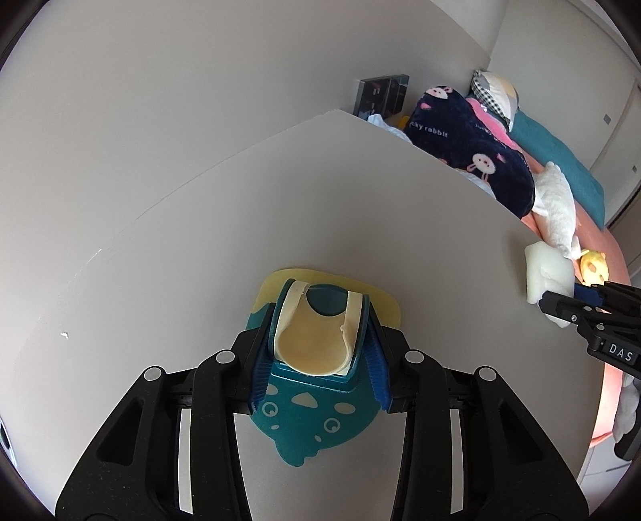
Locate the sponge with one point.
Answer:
[547, 273]

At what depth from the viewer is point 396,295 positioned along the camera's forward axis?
0.488ft

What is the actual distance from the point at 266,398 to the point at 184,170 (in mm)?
177

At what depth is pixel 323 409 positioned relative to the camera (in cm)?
10.2

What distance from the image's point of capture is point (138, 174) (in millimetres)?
137

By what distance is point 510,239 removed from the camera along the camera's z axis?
195 mm

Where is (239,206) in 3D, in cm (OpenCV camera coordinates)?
(-6.0, -3.5, 17.3)

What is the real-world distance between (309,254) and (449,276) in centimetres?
10.1

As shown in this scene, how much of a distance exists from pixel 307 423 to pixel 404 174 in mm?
217

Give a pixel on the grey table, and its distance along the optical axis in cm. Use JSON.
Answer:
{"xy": [200, 225], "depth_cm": 16.0}

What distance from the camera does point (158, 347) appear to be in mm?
111

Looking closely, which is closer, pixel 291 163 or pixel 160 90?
pixel 160 90

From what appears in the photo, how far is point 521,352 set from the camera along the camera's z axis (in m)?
0.132

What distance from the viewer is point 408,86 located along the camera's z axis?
1.317 ft

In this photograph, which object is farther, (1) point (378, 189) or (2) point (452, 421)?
(1) point (378, 189)

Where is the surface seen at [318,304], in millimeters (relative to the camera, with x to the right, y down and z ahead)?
(-1, 17, 84)

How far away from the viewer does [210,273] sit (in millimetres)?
141

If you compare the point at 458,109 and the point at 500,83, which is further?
the point at 500,83

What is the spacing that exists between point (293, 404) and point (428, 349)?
8.4 cm
